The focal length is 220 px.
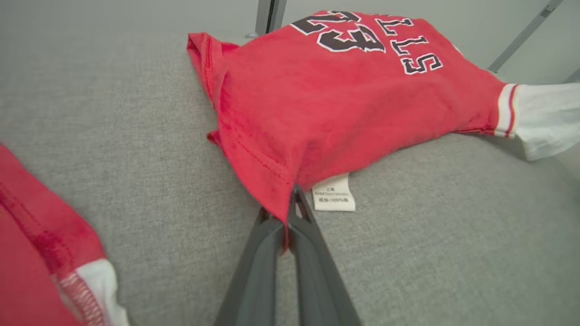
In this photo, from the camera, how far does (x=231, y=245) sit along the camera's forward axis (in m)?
0.107

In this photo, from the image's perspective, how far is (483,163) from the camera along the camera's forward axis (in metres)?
0.213

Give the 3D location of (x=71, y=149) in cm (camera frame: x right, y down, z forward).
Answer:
(-11.7, -1.3, 11.3)

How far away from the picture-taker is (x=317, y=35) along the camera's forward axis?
0.216 meters

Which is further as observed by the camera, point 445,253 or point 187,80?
point 187,80

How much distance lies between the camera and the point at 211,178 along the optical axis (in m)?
0.125

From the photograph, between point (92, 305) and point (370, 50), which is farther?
point (370, 50)

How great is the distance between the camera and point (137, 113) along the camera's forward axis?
13.8 cm

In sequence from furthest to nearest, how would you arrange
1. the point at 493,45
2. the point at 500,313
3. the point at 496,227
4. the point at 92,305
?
the point at 493,45
the point at 496,227
the point at 500,313
the point at 92,305

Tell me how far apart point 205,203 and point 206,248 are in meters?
0.023

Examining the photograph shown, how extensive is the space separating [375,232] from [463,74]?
211 mm

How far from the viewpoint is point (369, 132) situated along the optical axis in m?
0.161

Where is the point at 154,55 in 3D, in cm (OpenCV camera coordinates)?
(-11.6, -10.0, 18.3)

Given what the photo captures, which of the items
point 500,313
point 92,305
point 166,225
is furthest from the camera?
point 500,313

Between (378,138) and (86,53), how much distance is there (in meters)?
0.239

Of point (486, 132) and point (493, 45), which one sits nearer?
point (486, 132)

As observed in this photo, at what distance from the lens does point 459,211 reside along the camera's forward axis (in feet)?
0.542

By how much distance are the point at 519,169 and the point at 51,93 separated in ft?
1.352

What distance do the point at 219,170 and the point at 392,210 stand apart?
114mm

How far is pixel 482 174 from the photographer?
7.98 inches

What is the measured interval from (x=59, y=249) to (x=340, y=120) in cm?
15.4

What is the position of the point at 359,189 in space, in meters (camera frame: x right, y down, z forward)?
(0.046, 0.011, 0.150)

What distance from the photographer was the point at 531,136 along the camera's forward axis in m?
0.211
